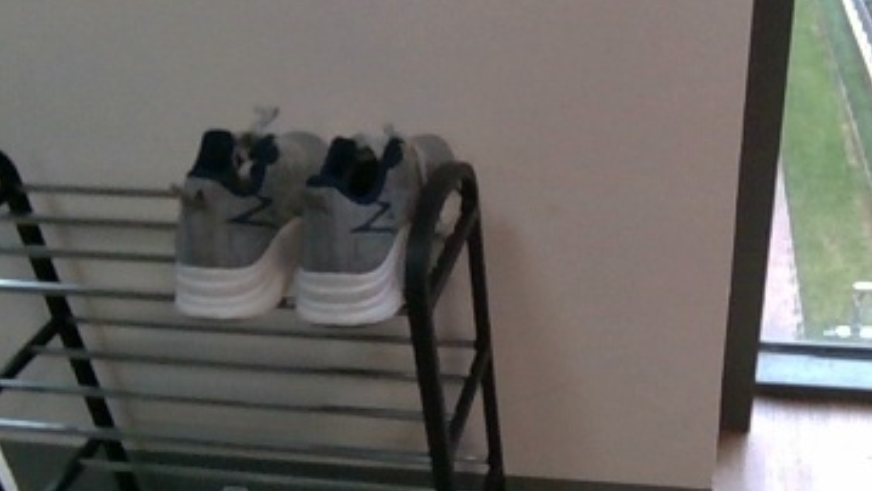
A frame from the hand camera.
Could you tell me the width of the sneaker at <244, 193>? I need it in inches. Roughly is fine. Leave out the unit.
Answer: 4
